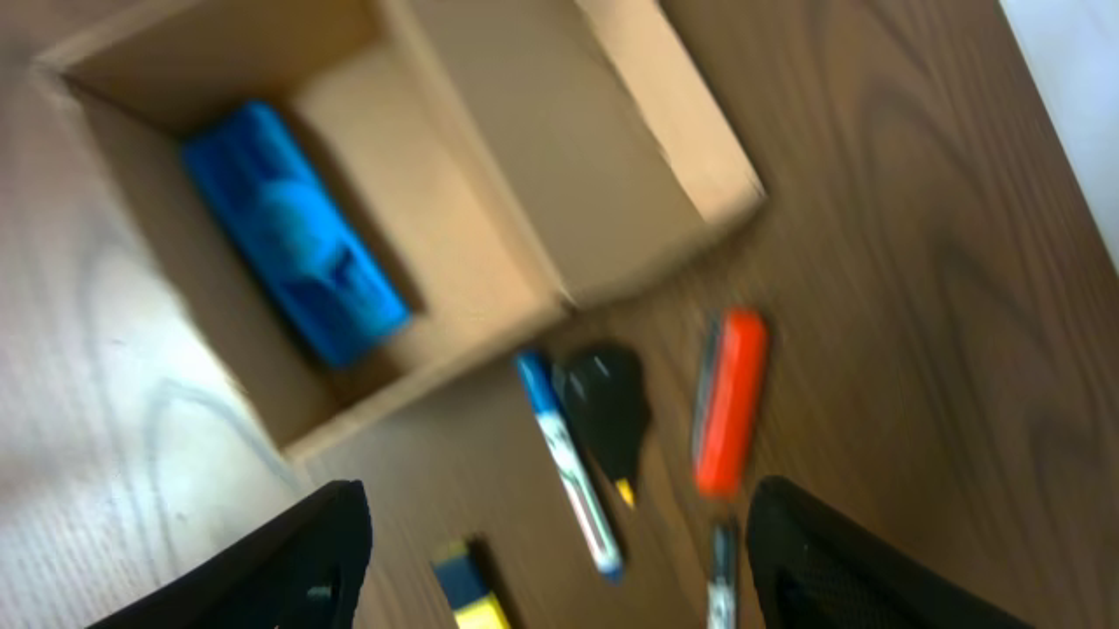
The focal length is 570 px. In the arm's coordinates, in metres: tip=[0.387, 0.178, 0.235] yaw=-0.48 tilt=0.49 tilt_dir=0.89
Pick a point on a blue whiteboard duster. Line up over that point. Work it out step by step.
Blue whiteboard duster: at (263, 189)
Where the gripper would land: (512, 389)
Gap right in the picture ≈ -0.137 m
Gap up in the picture ≈ 0.109 m
Picture right, in the arm's axes = (cos(yaw), sin(yaw)) = (cos(-0.48), sin(-0.48)) = (0.887, -0.462)
Picture up, in the arm's axes = (-sin(yaw), cos(yaw)) = (0.462, 0.887)
Move = gap right · picture right + gap up · picture up = -0.137 · (0.887, -0.462) + 0.109 · (0.462, 0.887) = (-0.071, 0.160) m
New position = tip + move = (0.387, 0.178) + (-0.071, 0.160) = (0.316, 0.338) m
Length of the move = √((-0.071)² + 0.160²) = 0.175 m
Lined up before the move (within 0.02 m)? 0.175 ≥ 0.02, so no
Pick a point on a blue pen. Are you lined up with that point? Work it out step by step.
Blue pen: at (534, 376)
Where the gripper would land: (512, 389)
Gap right in the picture ≈ 0.011 m
Gap up in the picture ≈ 0.008 m
Picture right, in the arm's axes = (cos(yaw), sin(yaw)) = (cos(-0.48), sin(-0.48)) = (0.887, -0.462)
Picture up, in the arm's axes = (-sin(yaw), cos(yaw)) = (0.462, 0.887)
Move = gap right · picture right + gap up · picture up = 0.011 · (0.887, -0.462) + 0.008 · (0.462, 0.887) = (0.013, 0.002) m
New position = tip + move = (0.387, 0.178) + (0.013, 0.002) = (0.400, 0.180) m
Length of the move = √(0.013² + 0.002²) = 0.013 m
Lined up (within 0.02 m)? 0.013 < 0.02, so yes
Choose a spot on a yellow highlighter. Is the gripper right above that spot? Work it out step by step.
Yellow highlighter: at (472, 600)
Where the gripper would land: (512, 389)
Gap right in the picture ≈ -0.022 m
Gap up in the picture ≈ -0.118 m
Picture right, in the arm's axes = (cos(yaw), sin(yaw)) = (cos(-0.48), sin(-0.48)) = (0.887, -0.462)
Picture up, in the arm's axes = (-sin(yaw), cos(yaw)) = (0.462, 0.887)
Move = gap right · picture right + gap up · picture up = -0.022 · (0.887, -0.462) + (-0.118) · (0.462, 0.887) = (-0.074, -0.095) m
New position = tip + move = (0.387, 0.178) + (-0.074, -0.095) = (0.313, 0.083) m
Length of the move = √((-0.074)² + (-0.095)²) = 0.120 m
Lined up (within 0.02 m)? 0.120 ≥ 0.02, so no
